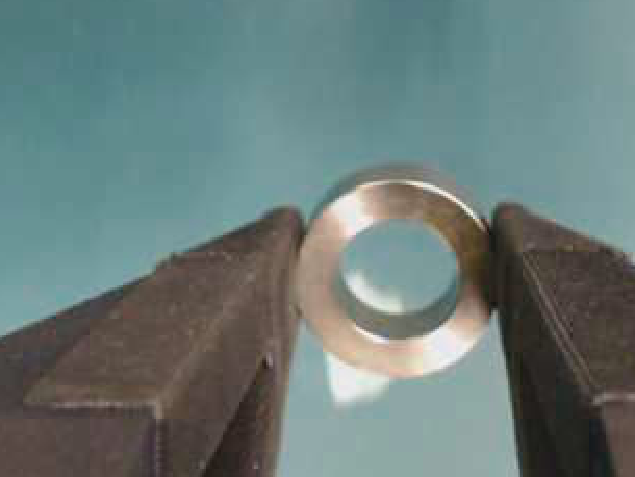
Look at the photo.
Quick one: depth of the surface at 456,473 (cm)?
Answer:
19.9
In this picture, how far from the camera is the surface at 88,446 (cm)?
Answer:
8.0
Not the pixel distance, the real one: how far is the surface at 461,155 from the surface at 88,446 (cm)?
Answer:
12.2
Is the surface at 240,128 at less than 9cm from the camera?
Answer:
nope
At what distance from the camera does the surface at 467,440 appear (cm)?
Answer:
19.9
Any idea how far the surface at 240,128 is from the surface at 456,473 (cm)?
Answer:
6.1
